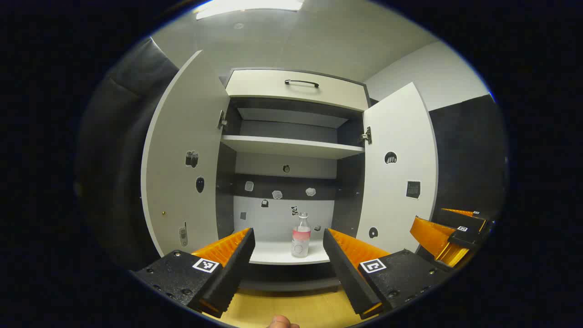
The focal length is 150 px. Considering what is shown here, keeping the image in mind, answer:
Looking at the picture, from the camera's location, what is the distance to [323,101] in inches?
16.17

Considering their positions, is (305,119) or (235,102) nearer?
(235,102)

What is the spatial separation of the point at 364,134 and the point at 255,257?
58.4cm

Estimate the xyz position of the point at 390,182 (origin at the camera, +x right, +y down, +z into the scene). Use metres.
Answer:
(0.245, 0.047, 0.300)

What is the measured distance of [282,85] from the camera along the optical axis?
1.314 feet

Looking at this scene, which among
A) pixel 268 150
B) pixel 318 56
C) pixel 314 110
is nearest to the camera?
pixel 314 110

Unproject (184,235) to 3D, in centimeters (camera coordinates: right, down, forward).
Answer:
(-20.0, 14.8, 18.8)

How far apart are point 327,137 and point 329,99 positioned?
26.7cm

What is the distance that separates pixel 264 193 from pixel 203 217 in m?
0.354

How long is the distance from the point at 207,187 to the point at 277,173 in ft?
1.150

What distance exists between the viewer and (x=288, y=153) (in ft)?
1.946

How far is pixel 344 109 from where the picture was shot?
43.8cm

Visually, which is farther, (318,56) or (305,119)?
(318,56)

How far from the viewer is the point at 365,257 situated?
7.8 cm

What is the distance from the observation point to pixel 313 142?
43.1 centimetres

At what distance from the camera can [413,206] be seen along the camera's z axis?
0.211 m

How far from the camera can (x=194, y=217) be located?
240 mm
